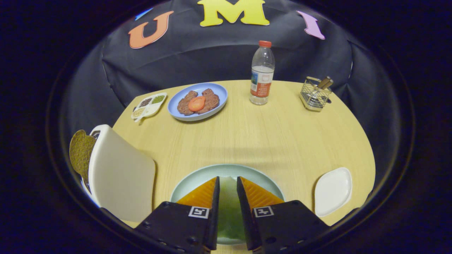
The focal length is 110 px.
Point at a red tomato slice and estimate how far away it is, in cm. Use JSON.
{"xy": [196, 103], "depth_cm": 34.3}
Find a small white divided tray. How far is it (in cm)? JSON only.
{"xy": [149, 106], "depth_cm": 37.3}
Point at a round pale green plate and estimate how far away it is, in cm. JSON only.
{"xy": [187, 183], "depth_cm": 18.1}
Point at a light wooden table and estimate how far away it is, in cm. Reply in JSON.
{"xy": [268, 141], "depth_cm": 26.6}
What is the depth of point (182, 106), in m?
0.353
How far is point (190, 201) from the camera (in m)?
0.079
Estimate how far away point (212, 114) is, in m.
0.329
